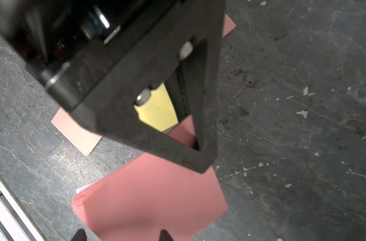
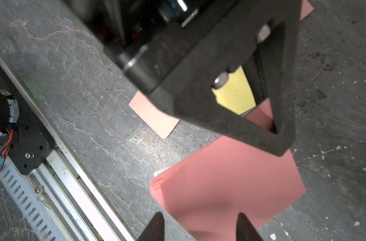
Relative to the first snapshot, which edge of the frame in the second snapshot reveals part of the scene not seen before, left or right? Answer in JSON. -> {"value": "left"}
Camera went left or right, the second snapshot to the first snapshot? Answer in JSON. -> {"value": "right"}
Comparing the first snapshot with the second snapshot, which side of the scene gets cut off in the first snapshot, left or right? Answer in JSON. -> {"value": "left"}
